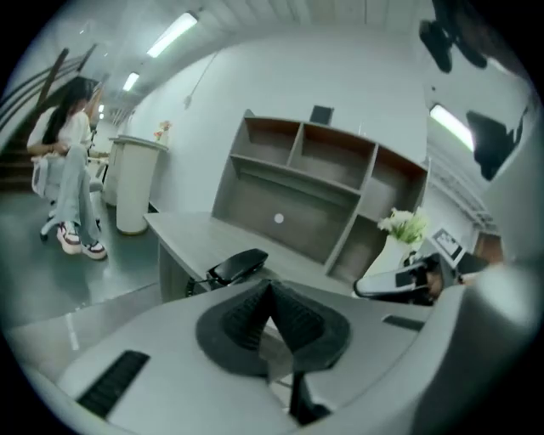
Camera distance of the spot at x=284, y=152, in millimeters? 614
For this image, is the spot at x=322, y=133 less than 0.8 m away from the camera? Yes.
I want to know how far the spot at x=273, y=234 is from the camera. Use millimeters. 672
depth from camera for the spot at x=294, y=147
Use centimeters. 46.9
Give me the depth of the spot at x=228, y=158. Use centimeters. 58.2
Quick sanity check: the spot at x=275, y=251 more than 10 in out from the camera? Yes.
